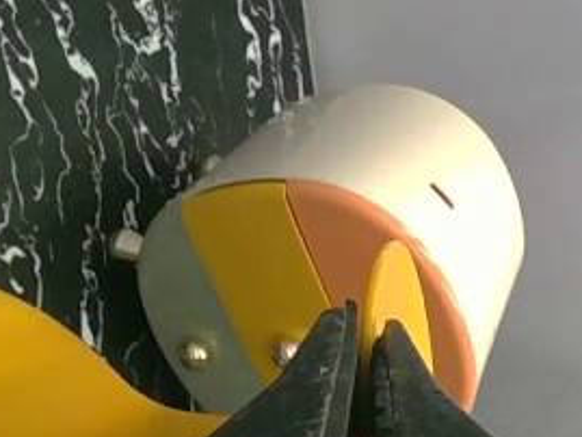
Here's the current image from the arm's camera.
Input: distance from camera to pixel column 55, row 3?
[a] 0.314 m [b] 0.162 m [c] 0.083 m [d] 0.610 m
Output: d
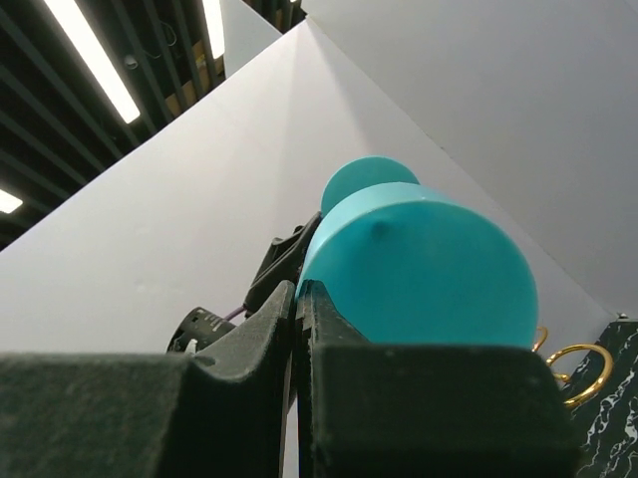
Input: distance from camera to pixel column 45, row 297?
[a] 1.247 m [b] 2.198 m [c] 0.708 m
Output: c
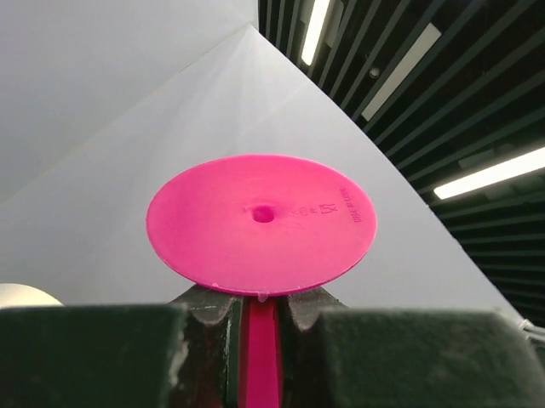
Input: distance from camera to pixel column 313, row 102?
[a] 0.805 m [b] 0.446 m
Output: a
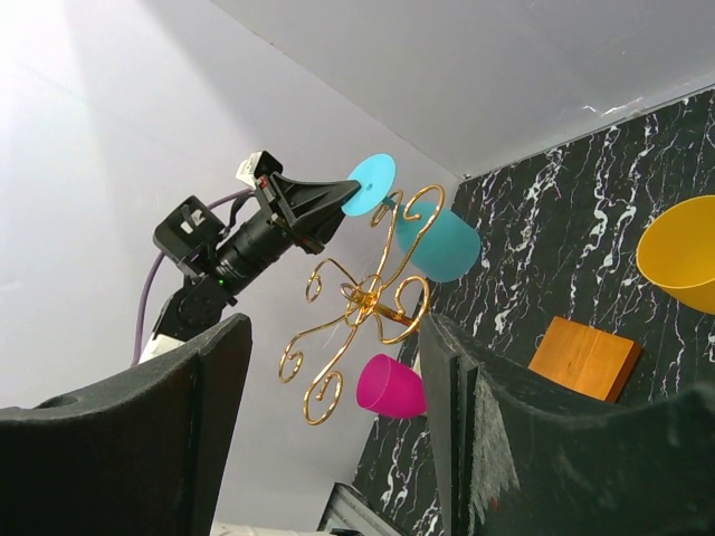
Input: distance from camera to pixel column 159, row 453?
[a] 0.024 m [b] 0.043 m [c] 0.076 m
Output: c
